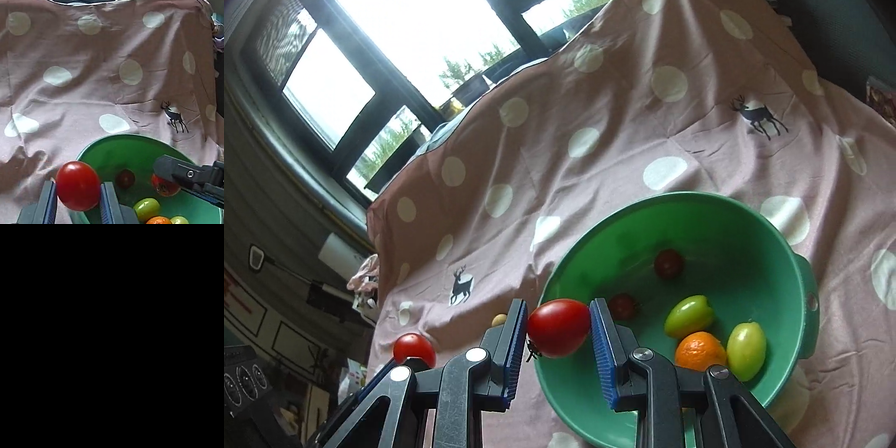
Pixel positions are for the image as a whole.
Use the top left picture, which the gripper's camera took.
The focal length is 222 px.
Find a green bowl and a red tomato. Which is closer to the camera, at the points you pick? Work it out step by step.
Green bowl: pixel (206, 215), depth ≈ 25.5 cm
Red tomato: pixel (78, 186), depth ≈ 11.3 cm
Compare the depths: 11.3 < 25.5
Closer to the camera: red tomato
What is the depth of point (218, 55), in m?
0.691
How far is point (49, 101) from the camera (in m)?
0.461
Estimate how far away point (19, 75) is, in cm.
46.8
